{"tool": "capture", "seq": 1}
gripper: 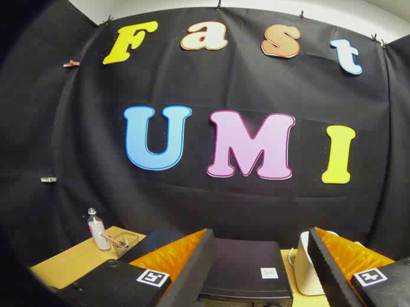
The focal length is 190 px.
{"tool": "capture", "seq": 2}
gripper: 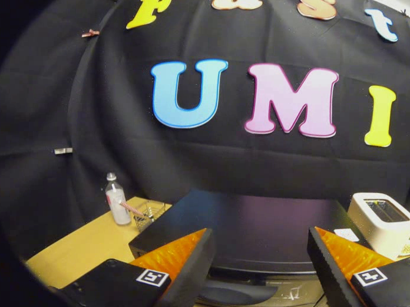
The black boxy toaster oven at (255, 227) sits 25.8cm from the camera.
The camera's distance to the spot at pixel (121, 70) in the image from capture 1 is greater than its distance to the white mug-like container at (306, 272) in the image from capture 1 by 51.4cm.
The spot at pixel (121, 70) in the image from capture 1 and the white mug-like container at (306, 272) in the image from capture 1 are 121.3cm apart.
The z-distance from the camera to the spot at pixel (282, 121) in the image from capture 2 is 66.6cm.
